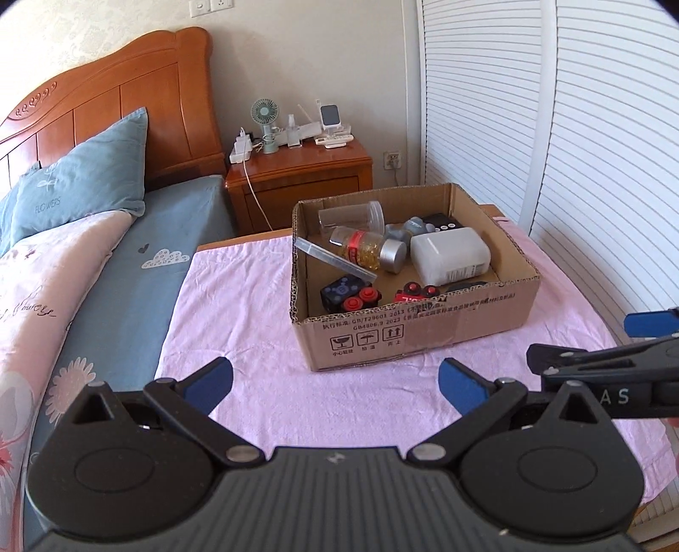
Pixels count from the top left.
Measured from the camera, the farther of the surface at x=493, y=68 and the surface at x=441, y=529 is the surface at x=493, y=68.
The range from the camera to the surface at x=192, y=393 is 10.2 centimeters.
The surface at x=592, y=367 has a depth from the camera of 9.2 centimeters.
